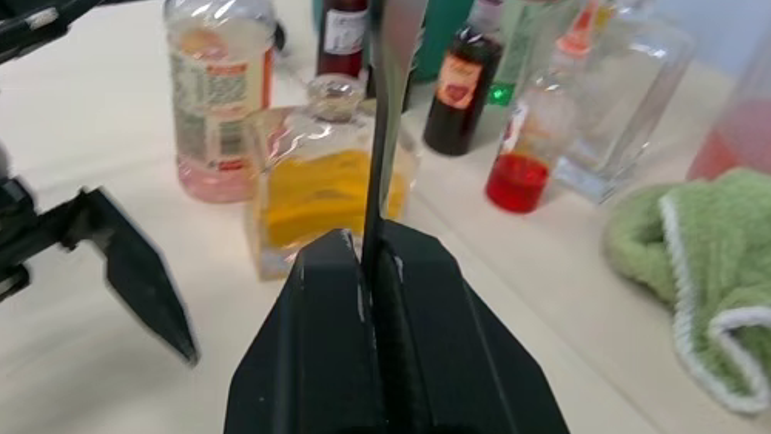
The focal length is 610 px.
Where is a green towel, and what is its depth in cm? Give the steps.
Location: (711, 246)
Opposite edges: (700, 181), (700, 382)
Apparent span = 382 − 181 = 201 px
Physical span ≈ 11.1 cm
Distance = focal length × physical span / apparent span = 610 × 11.1 / 201 = 33.7 cm
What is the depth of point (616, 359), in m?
0.327
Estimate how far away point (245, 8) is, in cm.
32.5
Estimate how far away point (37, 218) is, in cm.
21.0
